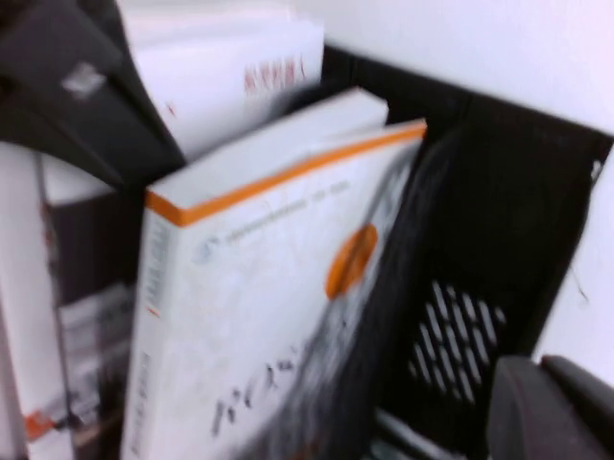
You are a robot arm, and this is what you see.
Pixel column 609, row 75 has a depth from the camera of 33 cm.
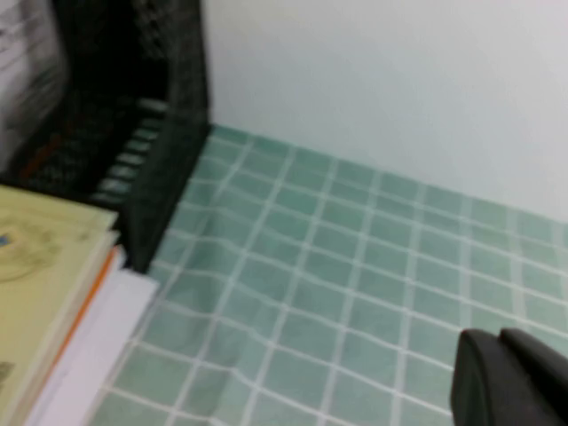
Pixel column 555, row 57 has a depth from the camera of 45 cm.
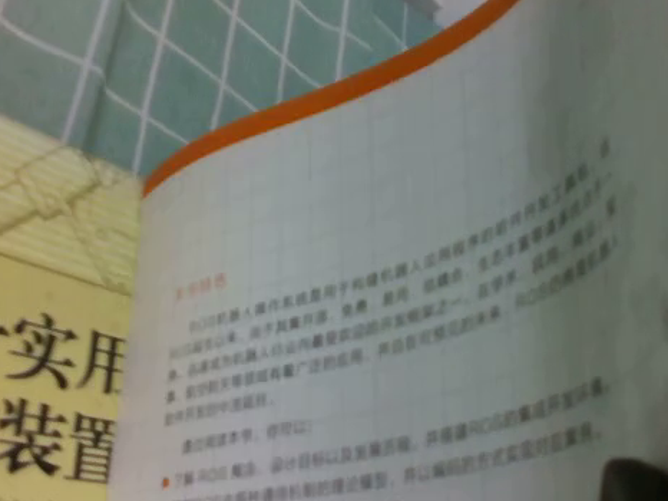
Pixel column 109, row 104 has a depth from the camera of 37 cm.
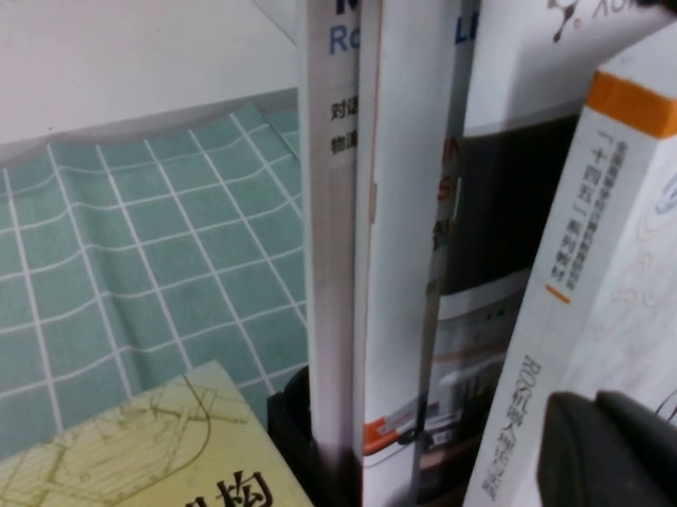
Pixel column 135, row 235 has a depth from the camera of 43 cm.
